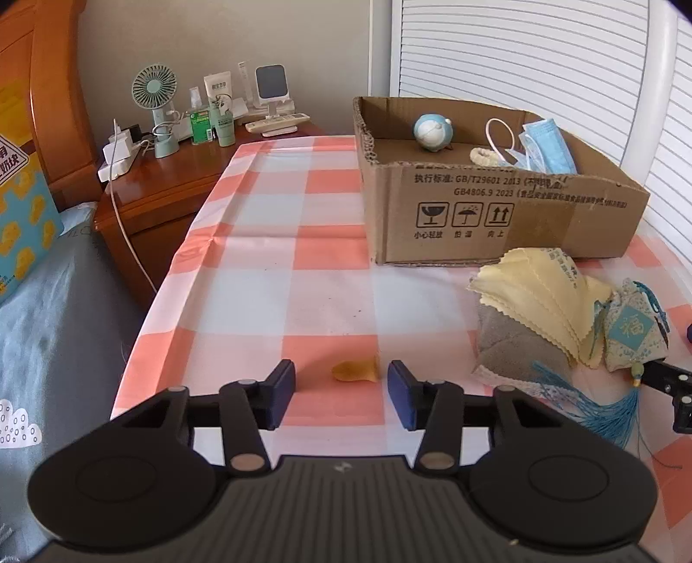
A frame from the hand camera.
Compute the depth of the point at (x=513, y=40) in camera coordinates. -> about 42.8 cm
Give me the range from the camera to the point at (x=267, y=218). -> about 26.7 cm
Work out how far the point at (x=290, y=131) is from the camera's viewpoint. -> about 59.9 cm
